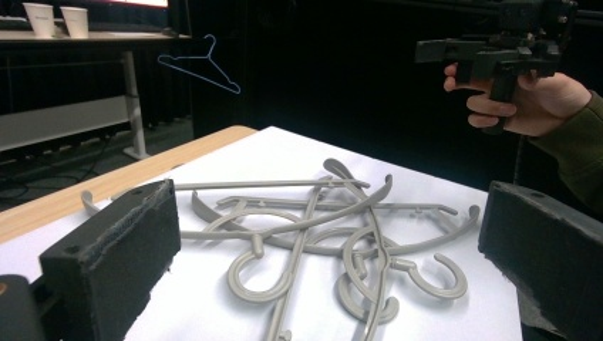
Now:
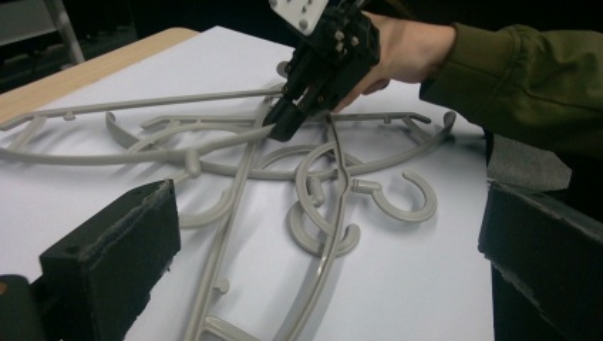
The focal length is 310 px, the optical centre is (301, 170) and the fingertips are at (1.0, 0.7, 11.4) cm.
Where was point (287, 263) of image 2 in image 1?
[337, 325]
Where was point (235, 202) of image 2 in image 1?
[293, 271]
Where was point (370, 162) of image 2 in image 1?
[405, 245]
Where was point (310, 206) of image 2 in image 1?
[356, 277]
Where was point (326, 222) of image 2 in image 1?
[370, 291]
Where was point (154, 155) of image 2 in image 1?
[226, 234]
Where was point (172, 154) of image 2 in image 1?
[241, 234]
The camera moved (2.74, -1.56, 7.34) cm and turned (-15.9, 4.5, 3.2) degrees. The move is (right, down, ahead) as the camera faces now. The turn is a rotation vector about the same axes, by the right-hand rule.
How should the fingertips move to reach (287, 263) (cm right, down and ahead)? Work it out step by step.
In image 1: (337, 325)
Lens distortion: small
With the camera's turn undone = (337, 325) rotated by (15.9, -4.5, -3.2) degrees = (316, 226)
Disparity in y = 226 - 263 = -37 px
Pixels from centre = 226 - 170 = 56 px
Depth = (focal length * move down - pixels from centre * move ahead) / disparity = (310 * (-1.56) - 56 * 7.34) / (-37) = (-483.6 - 411.04) / (-37) = -894.64 / (-37) = 24.2 cm
Right of the camera = (x - centre x) * depth / focal length = (287 - 301) * 24.2 / 310 = -1.1 cm
Down from the camera = (y - centre y) * depth / focal length = (263 - 170) * 24.2 / 310 = 7.3 cm
From the fingertips = (right, down, depth) - fingertips = (-1.1, 7.3, 24.2) - (1.0, 0.7, 11.4) = (-2.1, 6.6, 12.8) cm
Would closing now pinch that exact spot? no
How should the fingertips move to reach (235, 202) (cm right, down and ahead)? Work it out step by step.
In image 1: (293, 271)
Lens distortion: small
With the camera's turn undone = (293, 271) rotated by (15.9, -4.5, -3.2) degrees = (272, 183)
Disparity in x = 272 - 235 = 37 px
Pixels from centre = 272 - 301 = -29 px
Depth = (focal length * move right - pixels from centre * move ahead) / disparity = (310 * 2.74 - (-29) * 7.34) / 37 = (849.4 - (-212.86)) / 37 = 1062.26 / 37 = 28.7 cm
Right of the camera = (x - centre x) * depth / focal length = (235 - 301) * 28.7 / 310 = -6.1 cm
Down from the camera = (y - centre y) * depth / focal length = (202 - 170) * 28.7 / 310 = 3.0 cm
From the fingertips = (right, down, depth) - fingertips = (-6.1, 3.0, 28.7) - (1.0, 0.7, 11.4) = (-7.1, 2.3, 17.3) cm
Would closing now pinch that exact spot? no
